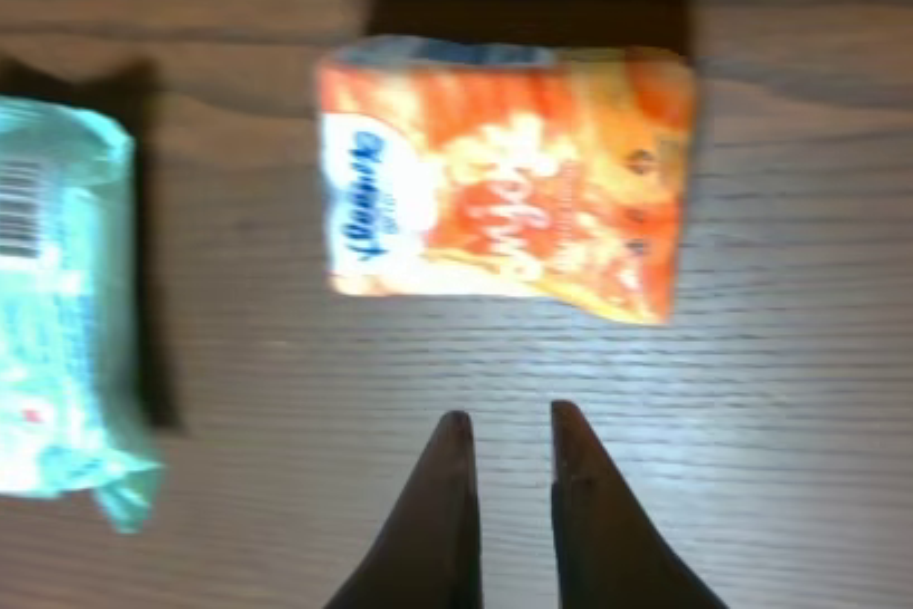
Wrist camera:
Prompt: Locate the printed barcode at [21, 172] first; is the orange packet on its left or right side in the image?
Response: right

Prompt: Is the orange packet less than 3 cm wide? Reply YES or NO.
Response: NO

